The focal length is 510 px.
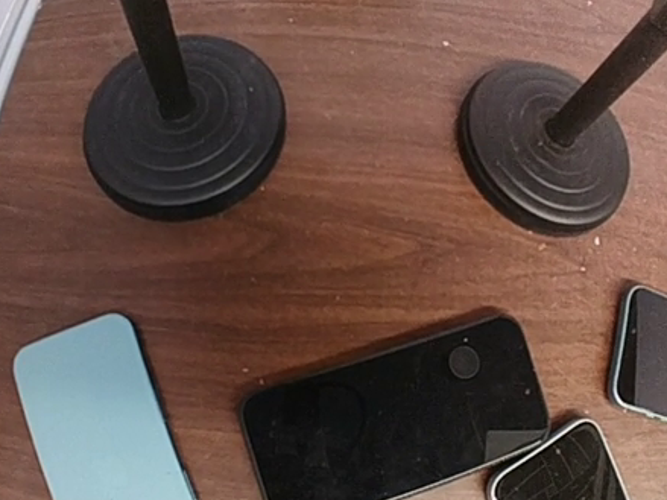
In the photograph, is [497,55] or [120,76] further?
[497,55]

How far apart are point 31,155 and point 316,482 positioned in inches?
9.40

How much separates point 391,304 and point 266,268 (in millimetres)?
65

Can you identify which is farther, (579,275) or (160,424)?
(579,275)

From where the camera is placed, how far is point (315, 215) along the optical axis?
26.3 cm

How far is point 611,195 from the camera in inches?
10.54

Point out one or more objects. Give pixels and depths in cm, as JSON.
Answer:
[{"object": "teal phone", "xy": [107, 453], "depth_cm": 21.3}]

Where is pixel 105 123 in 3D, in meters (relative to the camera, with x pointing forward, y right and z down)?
(0.250, -0.121, -0.069)

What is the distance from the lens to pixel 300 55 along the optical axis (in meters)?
0.29

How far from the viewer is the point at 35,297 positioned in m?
0.24

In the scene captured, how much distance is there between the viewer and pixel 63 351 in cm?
22.5

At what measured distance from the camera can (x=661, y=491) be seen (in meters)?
0.24

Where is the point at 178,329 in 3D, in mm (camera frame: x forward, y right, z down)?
(240, -76, 38)

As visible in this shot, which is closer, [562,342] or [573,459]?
[573,459]

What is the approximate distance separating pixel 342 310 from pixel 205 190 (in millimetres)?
90

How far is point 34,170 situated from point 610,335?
0.34 m

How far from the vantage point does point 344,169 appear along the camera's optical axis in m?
0.27

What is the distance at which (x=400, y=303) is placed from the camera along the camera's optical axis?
0.834 ft
